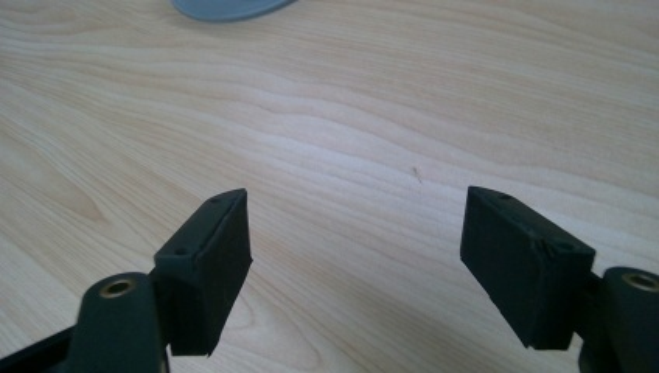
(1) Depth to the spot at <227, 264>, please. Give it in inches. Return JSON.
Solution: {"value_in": 3.2}
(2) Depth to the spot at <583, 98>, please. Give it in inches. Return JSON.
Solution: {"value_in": 7.0}
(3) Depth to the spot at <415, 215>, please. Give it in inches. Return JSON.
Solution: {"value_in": 6.6}
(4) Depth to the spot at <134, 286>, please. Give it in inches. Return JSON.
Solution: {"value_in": 2.5}
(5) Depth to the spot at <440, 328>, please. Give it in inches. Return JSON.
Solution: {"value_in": 5.6}
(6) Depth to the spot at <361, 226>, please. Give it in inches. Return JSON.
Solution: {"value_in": 6.7}
